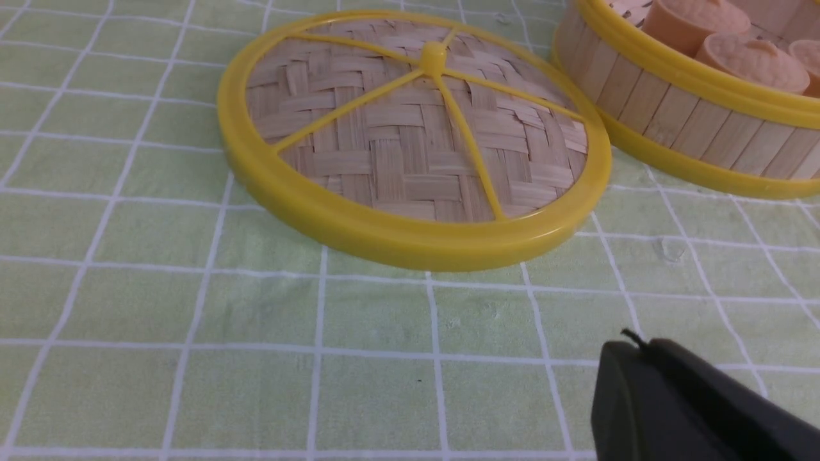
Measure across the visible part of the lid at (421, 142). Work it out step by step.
Physical size ≈ 22.0 cm
Edges: (220, 89), (602, 191)
Apparent size = √((602 - 220)² + (191 - 89)²) = 395 px
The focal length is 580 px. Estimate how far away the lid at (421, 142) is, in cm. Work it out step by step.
Depth = focal length × physical size / apparent size = 580 × 22.0 / 395 = 32.3 cm
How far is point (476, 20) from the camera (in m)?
0.477
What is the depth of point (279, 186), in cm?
28.0
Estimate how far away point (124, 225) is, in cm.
27.4
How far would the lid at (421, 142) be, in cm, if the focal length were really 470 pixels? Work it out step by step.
Depth = focal length × physical size / apparent size = 470 × 22.0 / 395 = 26.2 cm
